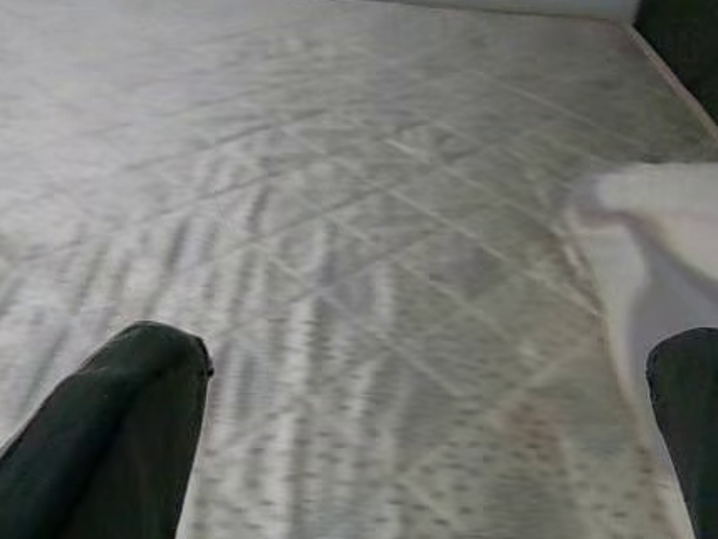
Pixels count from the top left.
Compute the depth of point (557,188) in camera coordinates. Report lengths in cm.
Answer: 82.2 cm
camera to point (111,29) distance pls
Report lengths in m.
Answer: 1.087 m
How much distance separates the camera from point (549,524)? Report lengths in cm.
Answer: 46.7 cm
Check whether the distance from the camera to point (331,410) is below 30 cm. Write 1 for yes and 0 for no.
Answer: 0
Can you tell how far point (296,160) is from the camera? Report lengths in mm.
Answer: 824 mm
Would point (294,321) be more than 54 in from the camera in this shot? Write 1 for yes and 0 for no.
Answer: 0
